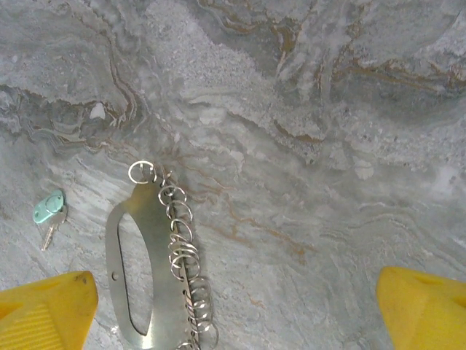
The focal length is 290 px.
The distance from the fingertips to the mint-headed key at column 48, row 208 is 27.9 centimeters.
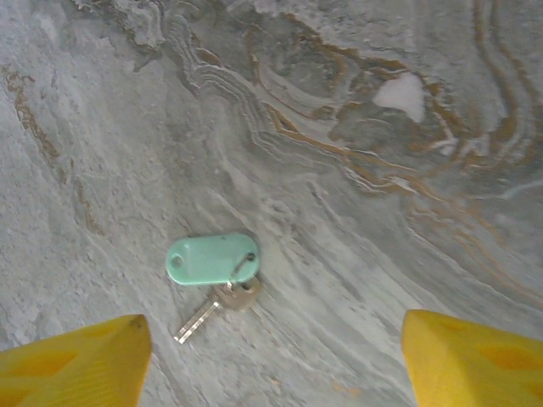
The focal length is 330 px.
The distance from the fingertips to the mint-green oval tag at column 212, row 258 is 6.9 centimeters.
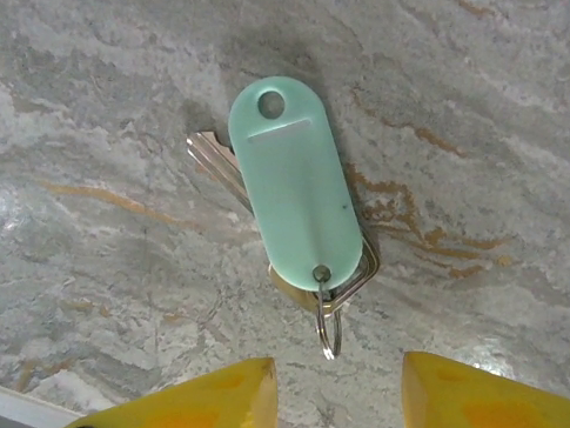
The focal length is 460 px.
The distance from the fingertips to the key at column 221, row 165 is 5.4 centimeters.
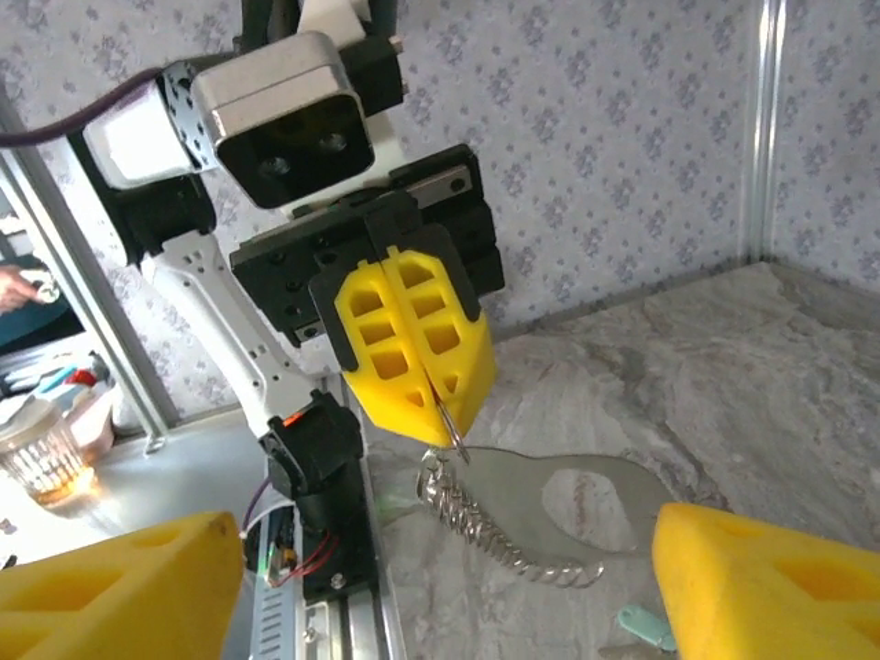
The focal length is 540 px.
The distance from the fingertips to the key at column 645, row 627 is 40.0 centimeters.
